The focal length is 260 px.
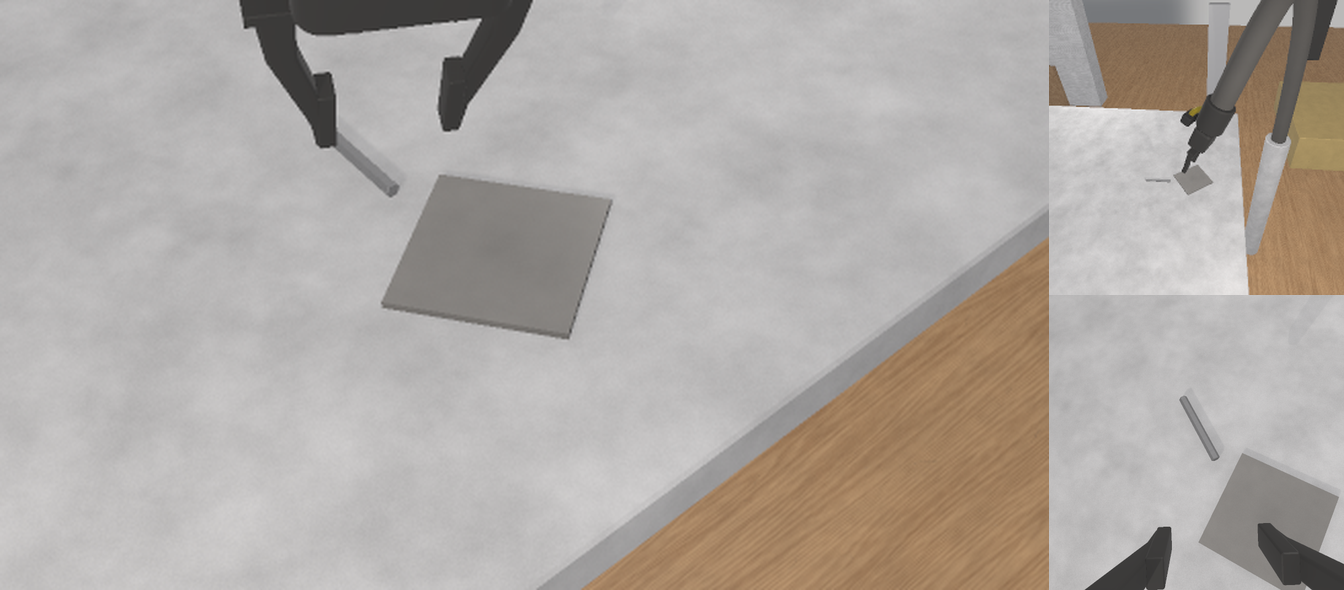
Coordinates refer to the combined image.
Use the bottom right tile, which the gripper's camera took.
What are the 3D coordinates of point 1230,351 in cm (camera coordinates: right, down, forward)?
(3.8, -10.2, 29.6)

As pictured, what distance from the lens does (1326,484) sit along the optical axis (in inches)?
9.38

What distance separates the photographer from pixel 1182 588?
0.220 meters

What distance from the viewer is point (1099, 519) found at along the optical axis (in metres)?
0.247

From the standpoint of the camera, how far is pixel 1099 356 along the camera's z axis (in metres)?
0.312

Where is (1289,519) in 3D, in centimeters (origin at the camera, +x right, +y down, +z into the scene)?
(8.0, 6.6, 22.7)

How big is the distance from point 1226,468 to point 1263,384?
10.0 centimetres

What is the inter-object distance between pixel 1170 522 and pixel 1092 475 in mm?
93

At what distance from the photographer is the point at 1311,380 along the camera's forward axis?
10.80 inches

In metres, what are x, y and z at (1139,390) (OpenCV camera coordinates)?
(-0.063, -0.058, 0.290)

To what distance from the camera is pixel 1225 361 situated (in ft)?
0.960

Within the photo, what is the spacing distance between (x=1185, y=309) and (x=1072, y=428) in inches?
7.71

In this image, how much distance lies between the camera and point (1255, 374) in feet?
0.929

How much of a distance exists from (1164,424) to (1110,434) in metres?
0.058

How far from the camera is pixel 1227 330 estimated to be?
0.306 m

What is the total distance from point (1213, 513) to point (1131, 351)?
210 millimetres

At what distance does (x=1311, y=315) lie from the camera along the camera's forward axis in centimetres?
30.2

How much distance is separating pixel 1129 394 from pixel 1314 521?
22.3 cm
